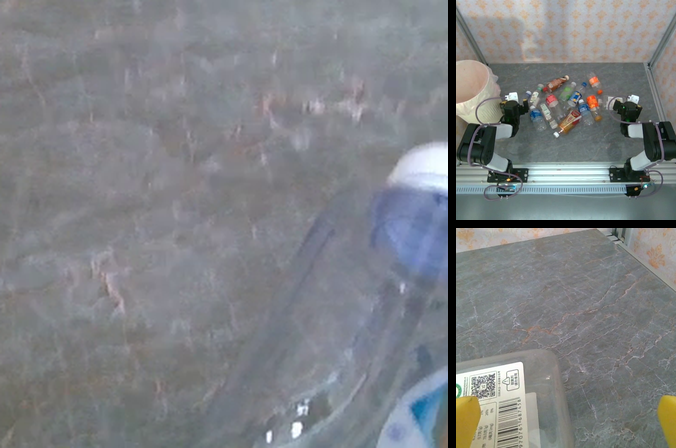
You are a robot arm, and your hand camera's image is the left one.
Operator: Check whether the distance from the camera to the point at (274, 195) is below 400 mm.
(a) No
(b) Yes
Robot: b
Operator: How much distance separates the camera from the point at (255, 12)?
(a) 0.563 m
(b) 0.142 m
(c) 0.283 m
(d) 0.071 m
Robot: c
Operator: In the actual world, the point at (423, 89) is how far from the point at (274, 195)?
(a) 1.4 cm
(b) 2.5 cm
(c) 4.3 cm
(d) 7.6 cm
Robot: d
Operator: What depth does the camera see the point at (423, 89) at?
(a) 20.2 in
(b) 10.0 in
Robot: b
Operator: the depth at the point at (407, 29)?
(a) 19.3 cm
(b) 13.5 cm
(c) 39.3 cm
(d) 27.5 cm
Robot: d
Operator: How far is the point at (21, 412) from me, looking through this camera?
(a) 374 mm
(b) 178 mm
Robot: b
